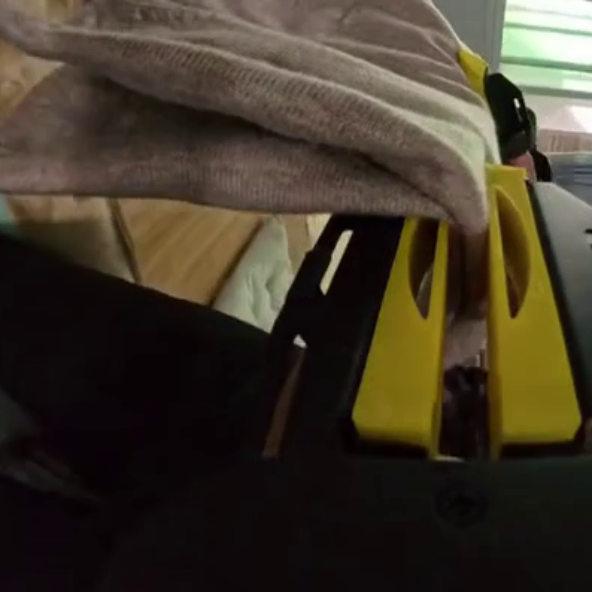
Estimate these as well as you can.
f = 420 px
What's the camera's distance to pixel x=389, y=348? 7.9 centimeters
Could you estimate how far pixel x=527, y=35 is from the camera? 211.1 centimeters
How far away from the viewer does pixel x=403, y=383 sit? 7.4 centimeters
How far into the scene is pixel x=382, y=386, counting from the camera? 7.5 centimeters
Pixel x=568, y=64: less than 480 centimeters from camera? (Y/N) Y
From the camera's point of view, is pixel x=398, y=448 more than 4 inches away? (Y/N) N
